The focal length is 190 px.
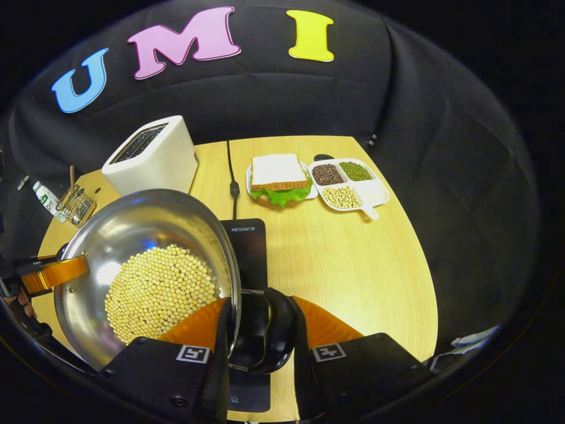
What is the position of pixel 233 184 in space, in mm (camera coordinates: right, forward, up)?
(-97, 373, 63)

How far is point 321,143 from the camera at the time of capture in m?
0.513

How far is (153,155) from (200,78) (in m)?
0.440

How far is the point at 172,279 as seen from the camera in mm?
176

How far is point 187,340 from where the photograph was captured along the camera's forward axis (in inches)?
2.58

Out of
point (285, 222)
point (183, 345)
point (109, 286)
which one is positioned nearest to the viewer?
point (183, 345)

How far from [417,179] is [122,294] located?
0.972 m

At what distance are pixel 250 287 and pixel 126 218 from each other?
19.1 centimetres

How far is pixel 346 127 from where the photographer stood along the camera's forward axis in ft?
2.310

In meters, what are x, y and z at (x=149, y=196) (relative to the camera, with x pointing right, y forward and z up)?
(-0.153, 0.183, 0.022)

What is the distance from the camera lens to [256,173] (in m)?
0.358

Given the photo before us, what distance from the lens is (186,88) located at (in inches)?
17.66

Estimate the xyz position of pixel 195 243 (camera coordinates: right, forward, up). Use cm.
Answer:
(-9.5, 19.2, -4.0)

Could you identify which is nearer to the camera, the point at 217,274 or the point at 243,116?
the point at 217,274

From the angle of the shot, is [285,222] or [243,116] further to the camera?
[243,116]

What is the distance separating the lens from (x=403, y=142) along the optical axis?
647mm

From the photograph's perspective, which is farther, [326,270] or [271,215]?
[271,215]

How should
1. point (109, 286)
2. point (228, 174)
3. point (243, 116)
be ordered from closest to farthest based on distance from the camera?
point (109, 286), point (228, 174), point (243, 116)

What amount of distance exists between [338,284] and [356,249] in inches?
2.80

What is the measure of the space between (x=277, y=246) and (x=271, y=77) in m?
0.598

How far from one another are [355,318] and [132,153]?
0.474m

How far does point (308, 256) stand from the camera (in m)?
0.283

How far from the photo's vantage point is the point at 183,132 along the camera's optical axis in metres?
0.355
